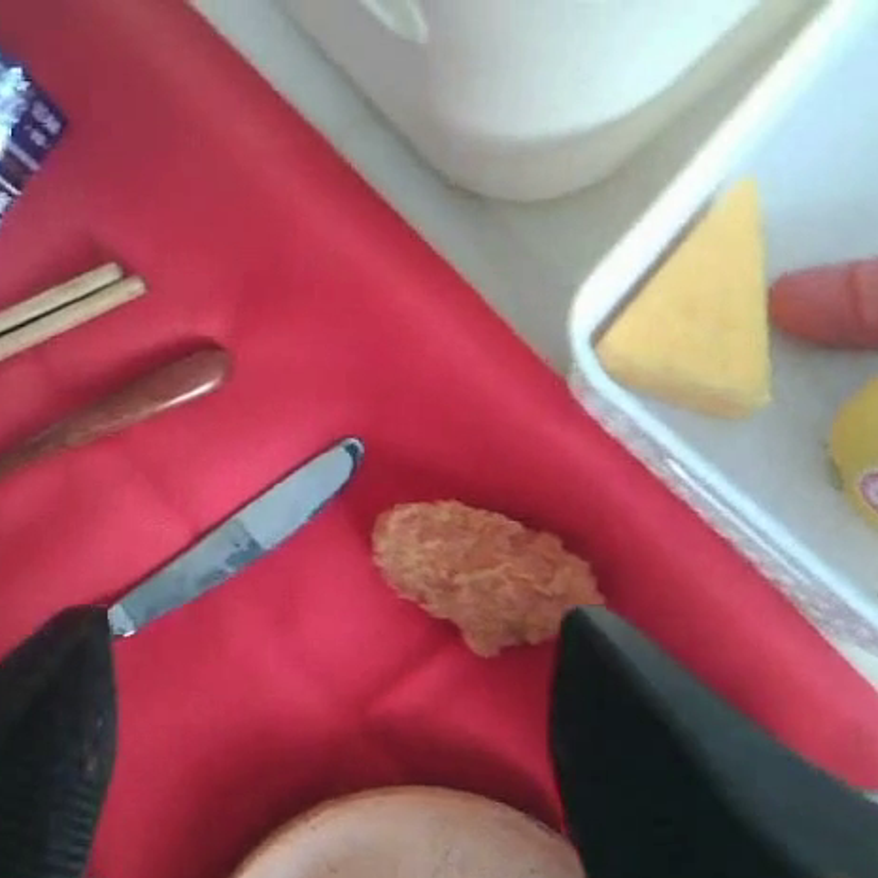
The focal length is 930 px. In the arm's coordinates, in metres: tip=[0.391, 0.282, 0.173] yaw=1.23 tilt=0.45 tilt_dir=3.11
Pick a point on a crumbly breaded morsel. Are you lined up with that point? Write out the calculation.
Crumbly breaded morsel: at (488, 574)
Going straight down, the gripper lands at: (403, 563)
Offset right in the image ≈ 0.025 m
Offset up in the image ≈ -0.003 m
Image right, in the arm's axes = (cos(yaw), sin(yaw)) = (cos(1.23), sin(1.23)) = (0.334, 0.942)
Image up, in the arm's axes = (-sin(yaw), cos(yaw)) = (-0.942, 0.334)
Move = offset right × image right + offset up × image up = 0.025 × (0.334, 0.942) + (-0.003) × (-0.942, 0.334) = (0.011, 0.023) m
New position = tip + move = (0.391, 0.282) + (0.011, 0.023) = (0.402, 0.305) m
Distance to move = √(0.011² + 0.023²) = 0.025 m
Lined up (within 0.02 m)? 0.025 ≥ 0.02, so no
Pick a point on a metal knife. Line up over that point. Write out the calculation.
Metal knife: at (269, 520)
Going straight down, the gripper lands at: (403, 563)
Offset right in the image ≈ -0.046 m
Offset up in the image ≈ 0.011 m
Image right, in the arm's axes = (cos(yaw), sin(yaw)) = (cos(1.23), sin(1.23)) = (0.334, 0.942)
Image up, in the arm's axes = (-sin(yaw), cos(yaw)) = (-0.942, 0.334)
Move = offset right × image right + offset up × image up = -0.046 × (0.334, 0.942) + 0.011 × (-0.942, 0.334) = (-0.026, -0.040) m
New position = tip + move = (0.391, 0.282) + (-0.026, -0.040) = (0.365, 0.242) m
Distance to move = √((-0.026)² + (-0.040)²) = 0.048 m
Lined up already (within 0.02 m)? 0.048 ≥ 0.02, so no
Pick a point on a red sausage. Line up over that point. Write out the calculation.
Red sausage: at (877, 303)
Going straight down, the gripper lands at: (403, 563)
Offset right in the image ≈ 0.137 m
Offset up in the image ≈ 0.079 m
Image right, in the arm's axes = (cos(yaw), sin(yaw)) = (cos(1.23), sin(1.23)) = (0.334, 0.942)
Image up, in the arm's axes = (-sin(yaw), cos(yaw)) = (-0.942, 0.334)
Move = offset right × image right + offset up × image up = 0.137 × (0.334, 0.942) + 0.079 × (-0.942, 0.334) = (-0.029, 0.155) m
New position = tip + move = (0.391, 0.282) + (-0.029, 0.155) = (0.362, 0.437) m
Distance to move = √((-0.029)² + 0.155²) = 0.158 m
Lined up already (within 0.02 m)? 0.158 ≥ 0.02, so no
